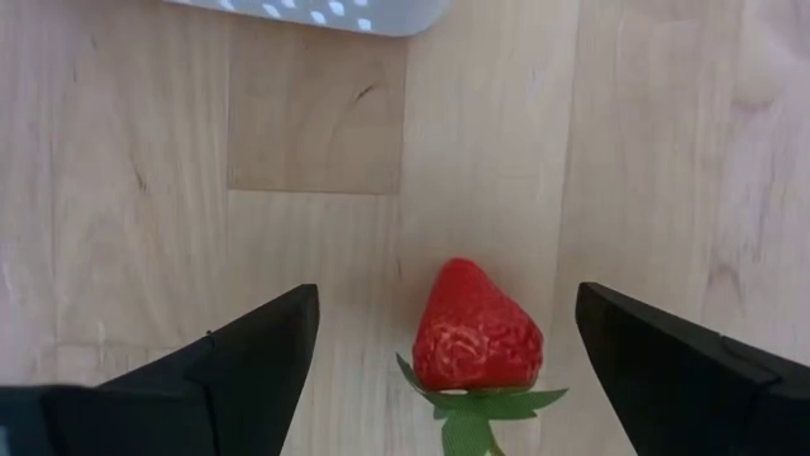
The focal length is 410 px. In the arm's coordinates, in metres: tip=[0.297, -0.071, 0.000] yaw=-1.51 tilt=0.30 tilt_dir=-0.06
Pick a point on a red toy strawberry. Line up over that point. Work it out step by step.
Red toy strawberry: at (479, 337)
Spot straight below the gripper: (447, 300)
Gap right in the picture ≈ 0.005 m
Gap up in the picture ≈ -0.004 m
Picture right, in the arm's axes = (cos(yaw), sin(yaw)) = (cos(-1.51), sin(-1.51)) = (0.061, -0.998)
Picture up, in the arm's axes = (-sin(yaw), cos(yaw)) = (0.998, 0.061)
Move = gap right × picture right + gap up × picture up = 0.005 × (0.061, -0.998) + (-0.004) × (0.998, 0.061) = (-0.004, -0.005) m
Goal = tip + move = (0.297, -0.071) + (-0.004, -0.005) = (0.293, -0.076) m
Length of the move = √((-0.004)² + (-0.005)²) = 0.006 m
Lined up before the move (within 0.02 m)? 0.006 < 0.02, so yes
